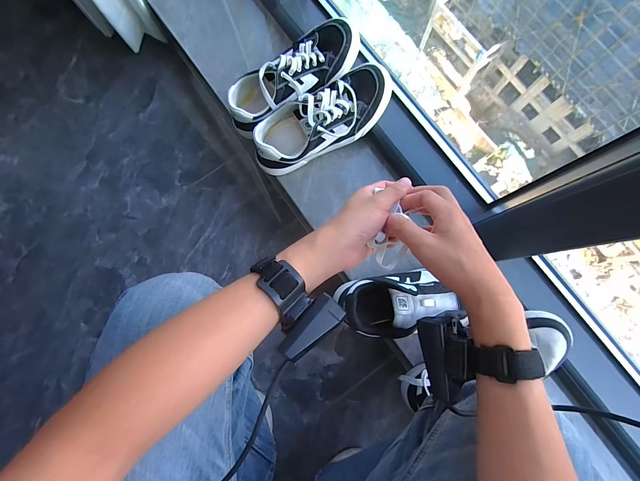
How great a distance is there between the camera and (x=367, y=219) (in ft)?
1.03

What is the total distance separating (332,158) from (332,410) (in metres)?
0.54

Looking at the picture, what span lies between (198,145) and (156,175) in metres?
0.13

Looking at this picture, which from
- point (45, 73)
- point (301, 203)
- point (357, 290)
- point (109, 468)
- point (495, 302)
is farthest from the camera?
point (45, 73)

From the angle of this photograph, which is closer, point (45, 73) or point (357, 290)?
point (357, 290)

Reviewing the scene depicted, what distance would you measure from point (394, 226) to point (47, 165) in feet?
2.93

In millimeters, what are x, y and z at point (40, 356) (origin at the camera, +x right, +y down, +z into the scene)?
(-644, 268, 705)

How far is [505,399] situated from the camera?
0.796 feet

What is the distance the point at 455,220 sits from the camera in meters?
0.29

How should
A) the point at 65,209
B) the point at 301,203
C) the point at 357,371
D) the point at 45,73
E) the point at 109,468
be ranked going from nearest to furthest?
the point at 109,468 < the point at 301,203 < the point at 357,371 < the point at 65,209 < the point at 45,73

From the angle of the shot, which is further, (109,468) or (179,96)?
(179,96)

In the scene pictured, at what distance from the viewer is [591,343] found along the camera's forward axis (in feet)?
1.71

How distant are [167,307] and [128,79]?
0.79 meters

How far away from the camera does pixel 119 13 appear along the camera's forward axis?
2.304 feet

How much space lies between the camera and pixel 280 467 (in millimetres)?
652

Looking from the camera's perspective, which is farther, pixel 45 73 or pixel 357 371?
pixel 45 73

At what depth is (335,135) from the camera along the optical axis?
1.798 ft

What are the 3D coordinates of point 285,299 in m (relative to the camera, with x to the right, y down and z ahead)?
(-0.031, 0.053, 0.277)

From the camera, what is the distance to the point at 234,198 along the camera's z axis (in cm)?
75.0

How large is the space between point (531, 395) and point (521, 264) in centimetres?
35.9

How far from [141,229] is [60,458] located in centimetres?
64.0

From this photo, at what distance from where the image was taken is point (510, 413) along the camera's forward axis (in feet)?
0.78

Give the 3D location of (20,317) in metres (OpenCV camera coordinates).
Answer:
(-0.698, 0.179, 0.712)
